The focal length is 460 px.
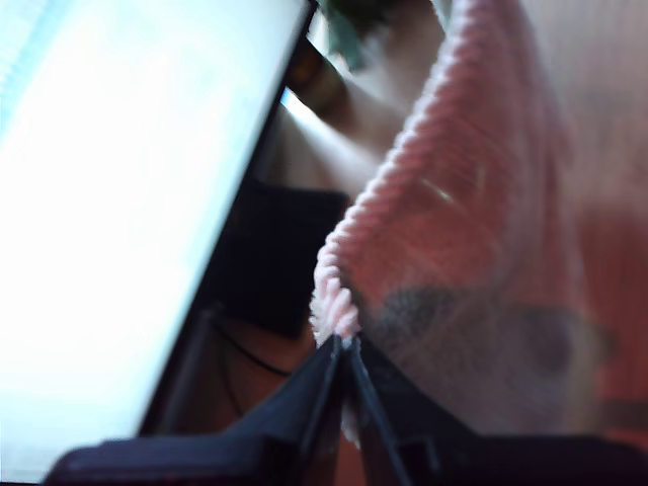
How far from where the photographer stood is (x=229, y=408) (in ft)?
1.745

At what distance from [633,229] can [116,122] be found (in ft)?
1.385

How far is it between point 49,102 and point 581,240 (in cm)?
43.0

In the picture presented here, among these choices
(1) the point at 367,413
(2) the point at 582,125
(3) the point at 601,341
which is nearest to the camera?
(1) the point at 367,413

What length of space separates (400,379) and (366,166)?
462 mm

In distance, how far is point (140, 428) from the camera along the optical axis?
17.14 inches

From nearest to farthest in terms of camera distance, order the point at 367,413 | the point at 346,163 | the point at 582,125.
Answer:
the point at 367,413
the point at 582,125
the point at 346,163

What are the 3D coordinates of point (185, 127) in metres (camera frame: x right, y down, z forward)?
(-0.136, -0.114, 0.430)

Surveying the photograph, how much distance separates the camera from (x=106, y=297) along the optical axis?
39.5cm

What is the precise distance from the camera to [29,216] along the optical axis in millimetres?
346

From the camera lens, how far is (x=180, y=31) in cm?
41.9

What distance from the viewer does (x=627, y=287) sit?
0.340 m

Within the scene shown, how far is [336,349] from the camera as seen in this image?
0.390 feet

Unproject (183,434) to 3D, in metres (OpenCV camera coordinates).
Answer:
(-0.179, 0.227, 0.561)

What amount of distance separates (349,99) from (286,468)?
1.928 ft

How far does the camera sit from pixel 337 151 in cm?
58.4

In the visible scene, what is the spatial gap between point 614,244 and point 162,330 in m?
0.396

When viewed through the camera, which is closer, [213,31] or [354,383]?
[354,383]

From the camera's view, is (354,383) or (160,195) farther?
(160,195)

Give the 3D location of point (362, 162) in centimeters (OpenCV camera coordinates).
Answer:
(3.8, -10.4, 55.0)

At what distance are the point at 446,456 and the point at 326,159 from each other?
1.818 ft

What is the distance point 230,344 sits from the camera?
1.868 feet
